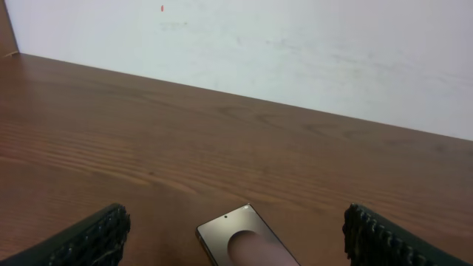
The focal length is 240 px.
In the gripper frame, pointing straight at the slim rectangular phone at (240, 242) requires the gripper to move down.
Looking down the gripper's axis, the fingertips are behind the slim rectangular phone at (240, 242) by 11 centimeters.
